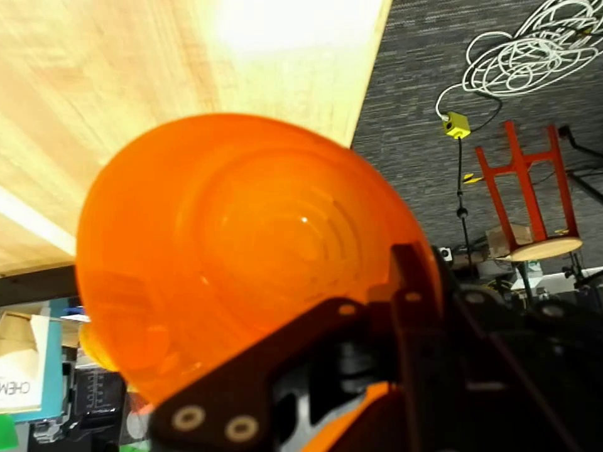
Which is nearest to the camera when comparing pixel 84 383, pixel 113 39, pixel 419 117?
pixel 113 39

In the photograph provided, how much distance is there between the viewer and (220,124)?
17.3 centimetres

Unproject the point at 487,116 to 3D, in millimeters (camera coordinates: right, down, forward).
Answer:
(892, -526, 2149)

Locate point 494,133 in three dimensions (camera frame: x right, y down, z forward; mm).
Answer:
(988, -476, 2301)

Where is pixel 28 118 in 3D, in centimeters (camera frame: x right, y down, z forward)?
(-15.8, -6.3, 28.0)

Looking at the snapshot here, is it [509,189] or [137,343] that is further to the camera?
[509,189]

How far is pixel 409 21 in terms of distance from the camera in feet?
5.13

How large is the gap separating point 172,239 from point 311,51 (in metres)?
0.12

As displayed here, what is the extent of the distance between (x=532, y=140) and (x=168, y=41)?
2566 millimetres

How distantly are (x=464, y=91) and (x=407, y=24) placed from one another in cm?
52.4

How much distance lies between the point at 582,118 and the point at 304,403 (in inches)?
102.99

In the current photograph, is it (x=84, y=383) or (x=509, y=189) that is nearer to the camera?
(x=84, y=383)

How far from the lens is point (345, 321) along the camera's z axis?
11.3cm

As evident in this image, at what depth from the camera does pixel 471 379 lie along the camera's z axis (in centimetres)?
10.6

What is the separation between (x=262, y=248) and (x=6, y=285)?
49.8 centimetres

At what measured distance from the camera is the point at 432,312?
118mm

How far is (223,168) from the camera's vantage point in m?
0.18

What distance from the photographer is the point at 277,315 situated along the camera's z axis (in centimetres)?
20.0

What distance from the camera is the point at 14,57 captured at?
0.23 meters

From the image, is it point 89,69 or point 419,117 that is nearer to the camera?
point 89,69

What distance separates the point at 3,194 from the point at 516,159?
237.5cm

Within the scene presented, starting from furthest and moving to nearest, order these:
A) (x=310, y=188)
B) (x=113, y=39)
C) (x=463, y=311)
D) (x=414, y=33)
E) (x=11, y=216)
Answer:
(x=414, y=33) > (x=11, y=216) > (x=113, y=39) > (x=310, y=188) > (x=463, y=311)

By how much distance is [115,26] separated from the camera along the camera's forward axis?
0.22 metres
